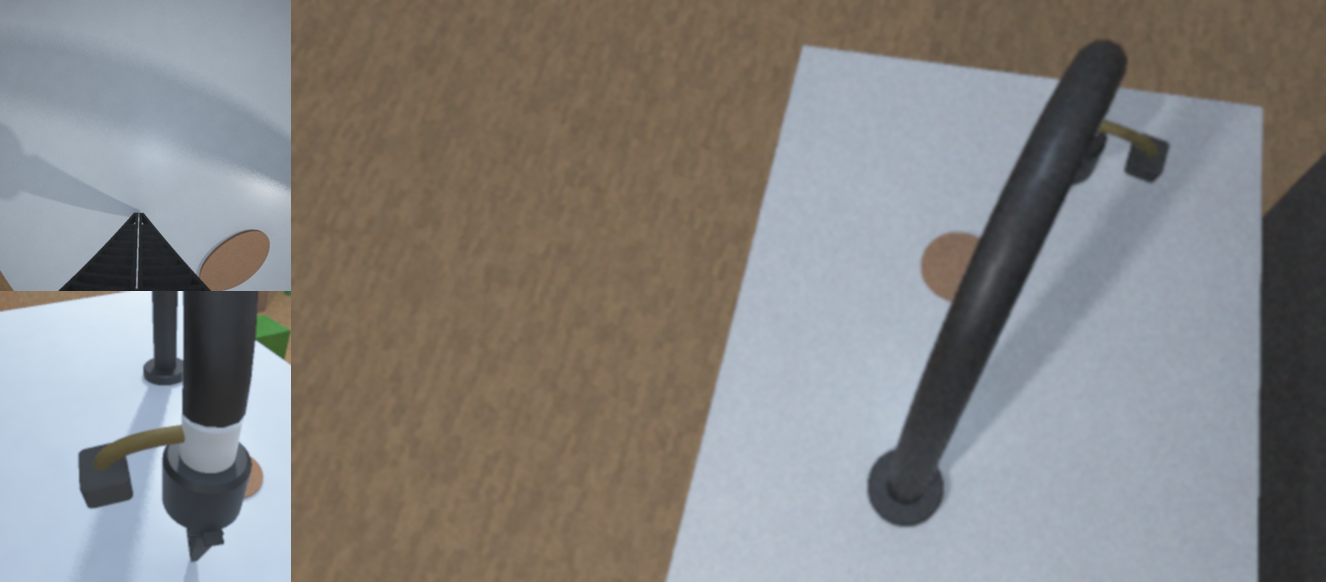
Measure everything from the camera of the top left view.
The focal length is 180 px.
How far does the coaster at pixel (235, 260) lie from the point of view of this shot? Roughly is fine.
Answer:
7 in
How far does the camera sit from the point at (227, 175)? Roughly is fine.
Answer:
6 in
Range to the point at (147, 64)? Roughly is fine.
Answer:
6 in
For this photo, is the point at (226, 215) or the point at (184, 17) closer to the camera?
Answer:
The point at (184, 17)
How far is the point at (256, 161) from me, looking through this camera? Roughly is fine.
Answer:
6 in
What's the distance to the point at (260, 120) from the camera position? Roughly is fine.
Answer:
6 in
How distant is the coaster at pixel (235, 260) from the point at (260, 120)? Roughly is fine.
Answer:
6 in
